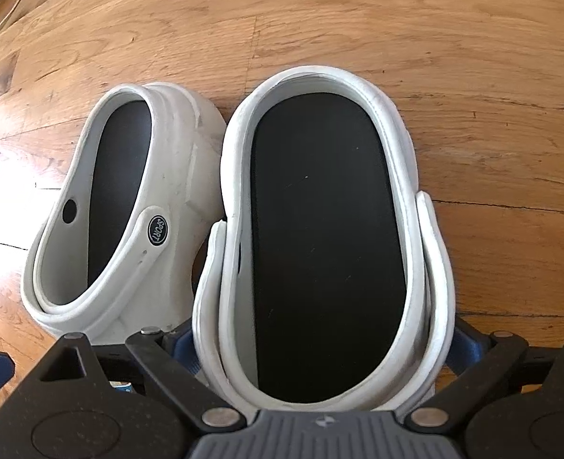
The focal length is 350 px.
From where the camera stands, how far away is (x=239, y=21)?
19.1cm

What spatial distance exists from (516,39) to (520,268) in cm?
12.4

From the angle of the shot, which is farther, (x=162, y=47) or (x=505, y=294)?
(x=162, y=47)

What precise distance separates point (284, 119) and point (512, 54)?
0.414 feet

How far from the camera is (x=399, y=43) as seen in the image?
160 millimetres

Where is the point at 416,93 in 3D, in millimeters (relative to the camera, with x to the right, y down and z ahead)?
(66, -69, 159)

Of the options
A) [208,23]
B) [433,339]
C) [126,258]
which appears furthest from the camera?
[208,23]

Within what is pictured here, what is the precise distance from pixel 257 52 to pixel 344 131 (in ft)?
0.289

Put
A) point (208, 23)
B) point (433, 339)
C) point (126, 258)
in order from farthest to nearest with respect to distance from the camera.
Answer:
point (208, 23), point (126, 258), point (433, 339)

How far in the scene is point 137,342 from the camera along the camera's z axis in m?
0.088

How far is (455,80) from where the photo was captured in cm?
15.1

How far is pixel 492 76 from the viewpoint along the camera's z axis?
5.68 inches

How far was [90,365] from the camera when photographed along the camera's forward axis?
0.235ft

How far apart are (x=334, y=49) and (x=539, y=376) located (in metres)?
0.176

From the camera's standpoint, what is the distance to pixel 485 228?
0.507 ft

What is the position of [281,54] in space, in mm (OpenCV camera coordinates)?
(-3, -99, 182)

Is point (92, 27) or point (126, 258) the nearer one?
point (126, 258)

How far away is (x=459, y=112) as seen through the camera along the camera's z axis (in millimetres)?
152

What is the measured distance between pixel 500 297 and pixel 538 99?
0.107 m

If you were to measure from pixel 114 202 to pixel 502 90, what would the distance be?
0.215 meters

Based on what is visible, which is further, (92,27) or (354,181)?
(92,27)

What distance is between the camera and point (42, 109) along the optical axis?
0.263 m

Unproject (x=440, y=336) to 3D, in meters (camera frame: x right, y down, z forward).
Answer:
(0.045, 0.030, 0.090)
